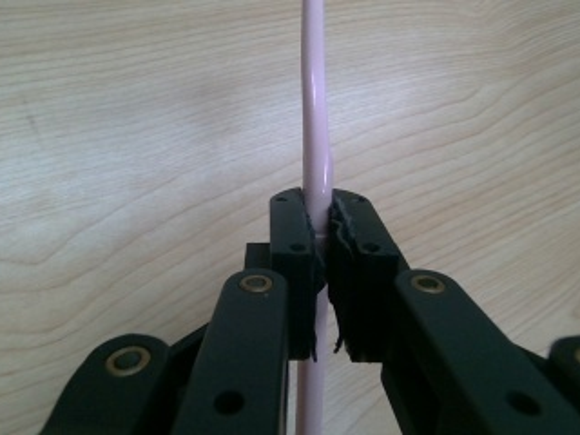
Estimate the distance from the camera to the spot at (216, 89).
A. 32.9 cm
B. 16.5 cm
C. 46.6 cm
D. 23.3 cm
B

Quick one: depth of the spot at (124, 91)?
A. 10.6 cm
B. 22.1 cm
C. 15.3 cm
D. 31.8 cm
C

Is the spot at (46, 164) less than 30 cm away from where the picture was taken?
A. Yes
B. No
A

Distance of the spot at (405, 310) from the lens?
A. 7.0 cm
B. 3.9 cm
A

Report the depth value at the spot at (17, 129).
A. 14.1 cm
B. 30.8 cm
C. 67.6 cm
A

How far away from the viewer does the spot at (185, 225) sit?
A. 7.1 cm
B. 15.6 cm
C. 1.5 cm
D. 3.3 cm
B

